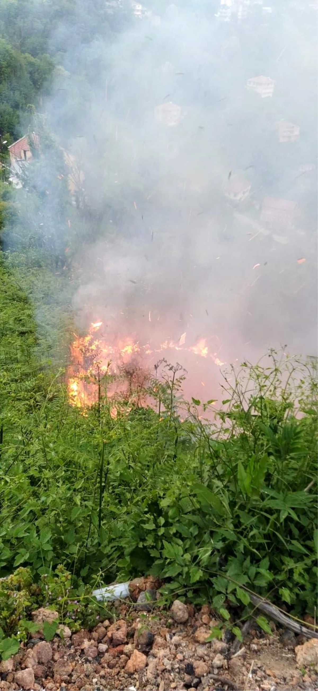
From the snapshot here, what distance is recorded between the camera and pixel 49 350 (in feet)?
19.2

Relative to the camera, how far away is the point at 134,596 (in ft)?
4.79

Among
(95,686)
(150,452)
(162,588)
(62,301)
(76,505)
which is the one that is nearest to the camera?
(95,686)

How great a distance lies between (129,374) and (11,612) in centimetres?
454

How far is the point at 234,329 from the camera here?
280 inches

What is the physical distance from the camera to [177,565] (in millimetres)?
1350

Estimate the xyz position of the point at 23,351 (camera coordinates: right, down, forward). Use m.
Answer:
(-1.59, 0.07, 5.14)

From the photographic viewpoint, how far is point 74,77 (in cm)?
984

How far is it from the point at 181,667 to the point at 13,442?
1734mm

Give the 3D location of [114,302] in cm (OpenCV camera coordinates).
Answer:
(-75, -71, 726)

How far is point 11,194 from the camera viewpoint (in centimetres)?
856

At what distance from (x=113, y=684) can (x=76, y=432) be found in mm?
1763

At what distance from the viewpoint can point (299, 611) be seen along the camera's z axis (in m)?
1.29

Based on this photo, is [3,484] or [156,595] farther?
[3,484]

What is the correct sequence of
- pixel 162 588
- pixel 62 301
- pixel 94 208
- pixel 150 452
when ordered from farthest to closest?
pixel 94 208, pixel 62 301, pixel 150 452, pixel 162 588

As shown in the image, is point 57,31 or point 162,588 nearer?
point 162,588

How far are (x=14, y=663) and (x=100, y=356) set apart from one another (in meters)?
5.11

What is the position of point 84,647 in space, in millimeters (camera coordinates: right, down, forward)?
(-219, 889, 1285)

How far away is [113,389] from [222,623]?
14.2 feet

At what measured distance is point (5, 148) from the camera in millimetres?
10836

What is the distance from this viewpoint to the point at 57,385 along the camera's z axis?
4172 millimetres

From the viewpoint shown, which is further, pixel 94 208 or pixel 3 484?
pixel 94 208

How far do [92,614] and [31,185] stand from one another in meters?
8.55
